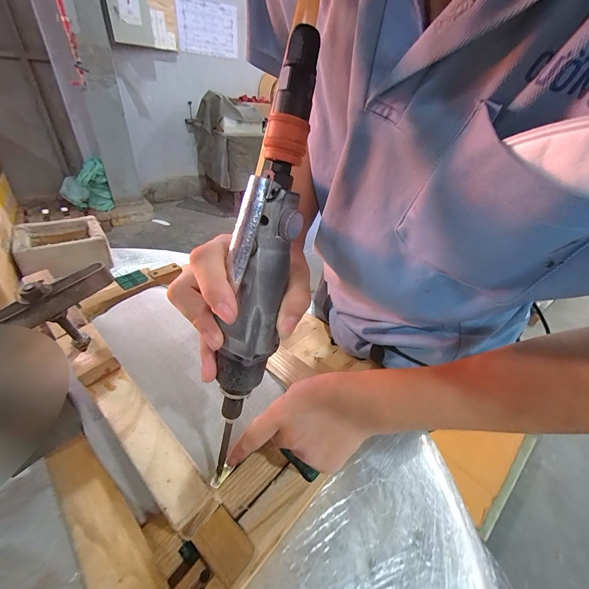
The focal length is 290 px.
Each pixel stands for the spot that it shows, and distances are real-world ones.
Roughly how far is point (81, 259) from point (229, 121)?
233.9cm

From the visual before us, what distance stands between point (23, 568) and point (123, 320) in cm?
29.1

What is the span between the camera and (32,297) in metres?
0.26

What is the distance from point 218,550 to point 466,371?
256 mm

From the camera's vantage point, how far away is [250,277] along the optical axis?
19.7cm

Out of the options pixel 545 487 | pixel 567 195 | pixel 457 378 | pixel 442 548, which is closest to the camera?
pixel 567 195

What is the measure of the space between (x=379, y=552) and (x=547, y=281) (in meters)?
0.32

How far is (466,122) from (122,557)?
15.81 inches

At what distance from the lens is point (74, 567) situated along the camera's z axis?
0.28 meters

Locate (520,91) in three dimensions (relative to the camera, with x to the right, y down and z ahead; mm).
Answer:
(106, -95, 135)

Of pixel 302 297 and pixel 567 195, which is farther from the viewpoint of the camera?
pixel 302 297

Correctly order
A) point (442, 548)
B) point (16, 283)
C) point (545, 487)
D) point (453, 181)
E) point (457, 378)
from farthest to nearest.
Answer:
1. point (545, 487)
2. point (16, 283)
3. point (442, 548)
4. point (457, 378)
5. point (453, 181)

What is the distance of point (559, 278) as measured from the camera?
16.5 centimetres

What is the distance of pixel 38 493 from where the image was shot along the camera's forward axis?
328 mm

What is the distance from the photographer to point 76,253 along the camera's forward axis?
635 mm

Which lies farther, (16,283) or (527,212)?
(16,283)

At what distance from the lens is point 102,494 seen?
278 millimetres

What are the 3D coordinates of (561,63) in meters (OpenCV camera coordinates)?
(0.111, -0.096, 0.119)

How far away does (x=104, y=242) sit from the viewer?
66.1cm

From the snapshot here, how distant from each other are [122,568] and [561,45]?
0.43 m

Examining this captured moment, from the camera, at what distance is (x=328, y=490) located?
34.5cm

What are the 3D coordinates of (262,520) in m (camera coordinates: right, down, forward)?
(-0.030, 0.212, 0.269)

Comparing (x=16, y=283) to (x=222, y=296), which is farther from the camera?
(x=16, y=283)
